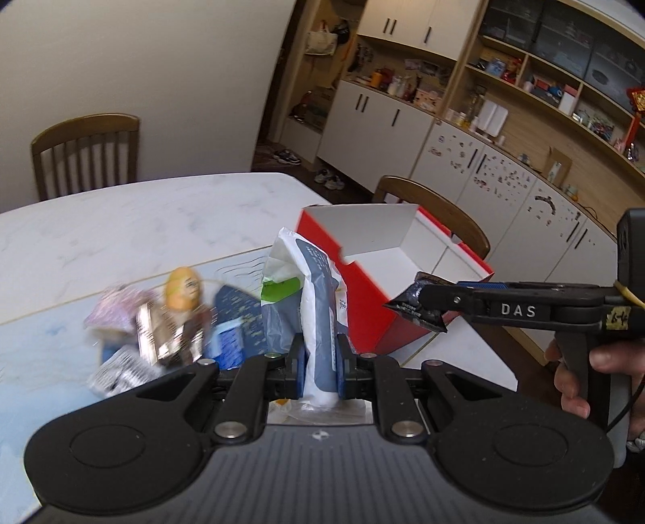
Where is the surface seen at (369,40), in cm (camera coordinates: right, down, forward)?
(43.9, -202.7, 208.4)

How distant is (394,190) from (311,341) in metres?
0.97

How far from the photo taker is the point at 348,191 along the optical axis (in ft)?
8.95

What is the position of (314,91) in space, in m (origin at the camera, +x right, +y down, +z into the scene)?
(-0.052, -1.752, 2.605)

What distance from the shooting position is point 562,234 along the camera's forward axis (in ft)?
4.58

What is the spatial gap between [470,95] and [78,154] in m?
2.46

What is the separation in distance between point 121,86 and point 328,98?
2112mm

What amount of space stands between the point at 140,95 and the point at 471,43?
204.5cm

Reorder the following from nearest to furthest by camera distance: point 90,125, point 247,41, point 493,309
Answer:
point 493,309, point 90,125, point 247,41

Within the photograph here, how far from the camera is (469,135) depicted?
1695 mm

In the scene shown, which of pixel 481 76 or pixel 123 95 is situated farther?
pixel 481 76

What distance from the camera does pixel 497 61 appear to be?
148.3 centimetres

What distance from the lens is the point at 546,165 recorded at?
1.52m

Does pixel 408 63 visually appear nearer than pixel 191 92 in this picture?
No

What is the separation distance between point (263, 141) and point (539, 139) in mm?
2745

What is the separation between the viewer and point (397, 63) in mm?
2197

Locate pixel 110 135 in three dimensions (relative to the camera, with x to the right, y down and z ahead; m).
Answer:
(-0.798, -0.511, 0.862)

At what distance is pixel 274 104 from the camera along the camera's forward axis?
292.1 cm

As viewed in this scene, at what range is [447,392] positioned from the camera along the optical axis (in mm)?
72

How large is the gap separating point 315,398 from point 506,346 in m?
2.05

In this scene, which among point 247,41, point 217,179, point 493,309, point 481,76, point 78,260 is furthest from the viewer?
point 481,76

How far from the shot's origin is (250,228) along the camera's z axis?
54.4cm
